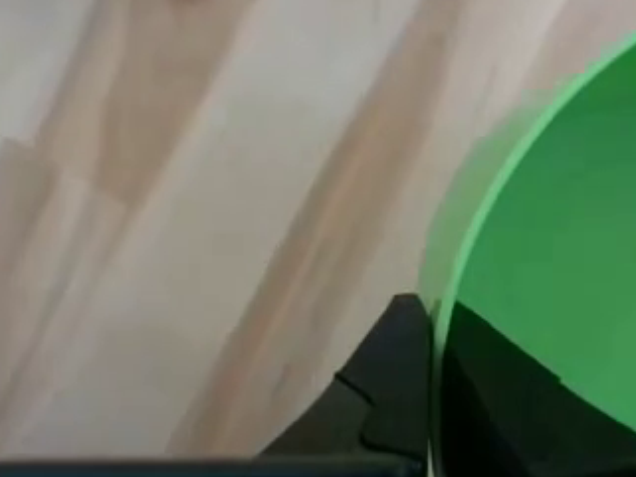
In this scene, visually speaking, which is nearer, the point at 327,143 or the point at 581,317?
the point at 581,317

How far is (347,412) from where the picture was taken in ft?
0.22

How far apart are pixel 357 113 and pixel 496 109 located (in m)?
0.05

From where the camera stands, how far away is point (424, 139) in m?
0.22

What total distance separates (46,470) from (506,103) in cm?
21.7

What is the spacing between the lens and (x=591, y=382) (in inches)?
5.82

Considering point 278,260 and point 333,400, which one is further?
point 278,260

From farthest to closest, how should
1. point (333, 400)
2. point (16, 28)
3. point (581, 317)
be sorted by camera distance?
point (16, 28), point (581, 317), point (333, 400)

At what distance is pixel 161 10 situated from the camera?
195mm

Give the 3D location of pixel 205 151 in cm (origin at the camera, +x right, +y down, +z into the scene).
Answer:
(-3.5, -2.8, 20.6)

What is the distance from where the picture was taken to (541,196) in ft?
0.44

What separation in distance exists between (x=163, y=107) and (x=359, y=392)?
0.492 ft

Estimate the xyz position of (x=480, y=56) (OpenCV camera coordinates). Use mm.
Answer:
(58, -65, 222)

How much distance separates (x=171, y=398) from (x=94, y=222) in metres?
0.06

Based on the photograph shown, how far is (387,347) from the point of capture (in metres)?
0.09

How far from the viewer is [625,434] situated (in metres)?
0.06

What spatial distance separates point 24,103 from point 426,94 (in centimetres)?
12.7

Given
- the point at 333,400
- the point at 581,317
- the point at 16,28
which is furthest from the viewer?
the point at 16,28

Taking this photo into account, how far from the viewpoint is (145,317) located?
0.21 metres

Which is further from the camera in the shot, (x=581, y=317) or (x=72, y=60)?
(x=72, y=60)

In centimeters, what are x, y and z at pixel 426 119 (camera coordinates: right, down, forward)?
(3.8, -4.2, 22.2)

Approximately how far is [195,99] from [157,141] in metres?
0.02

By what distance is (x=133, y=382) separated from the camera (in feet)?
0.70
